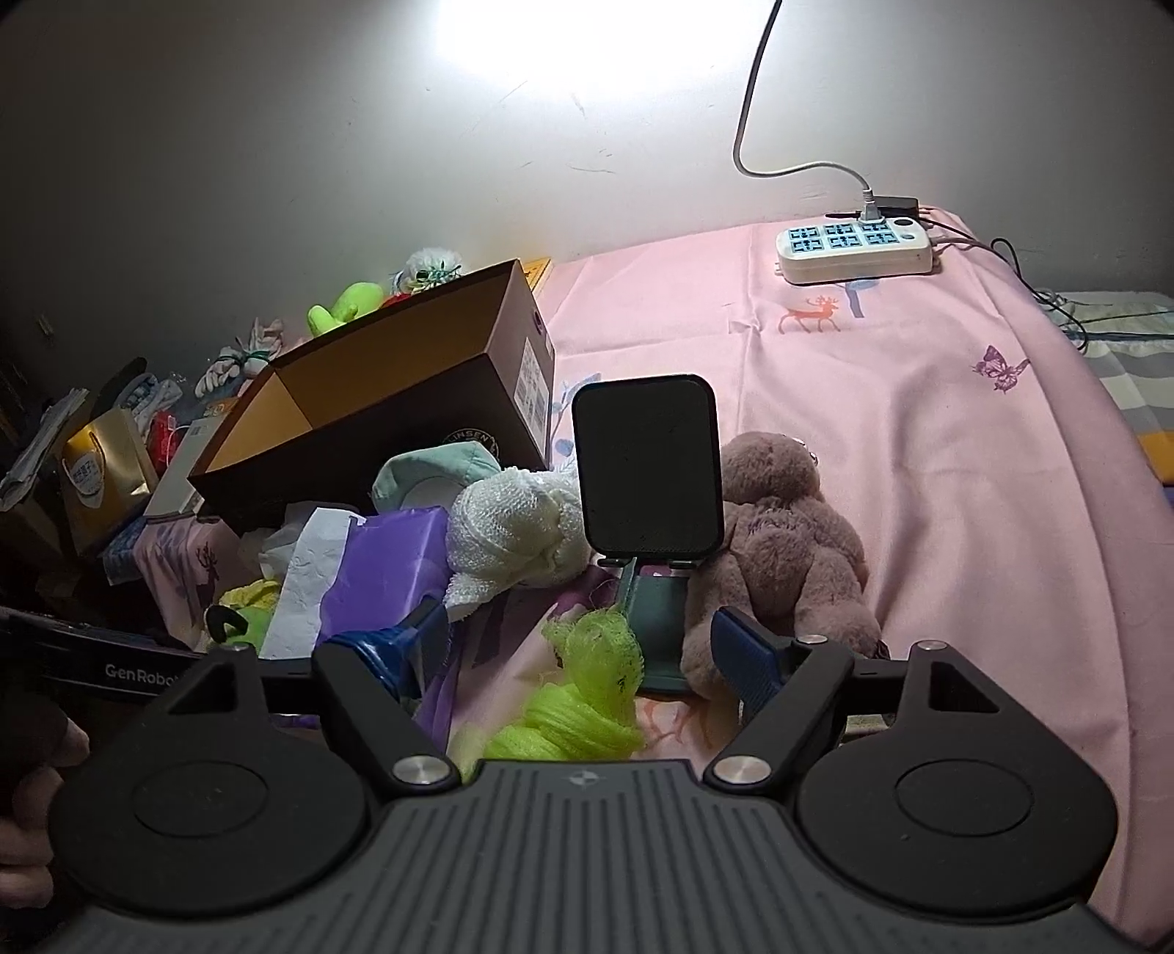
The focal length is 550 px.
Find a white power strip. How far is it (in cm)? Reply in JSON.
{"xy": [855, 253], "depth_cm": 47.7}
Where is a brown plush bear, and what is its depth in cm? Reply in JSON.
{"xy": [777, 543], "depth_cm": 25.7}
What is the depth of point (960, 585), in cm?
24.0
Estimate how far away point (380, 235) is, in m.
0.778
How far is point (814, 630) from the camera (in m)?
0.228
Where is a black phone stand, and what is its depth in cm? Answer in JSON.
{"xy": [646, 470], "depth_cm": 25.9}
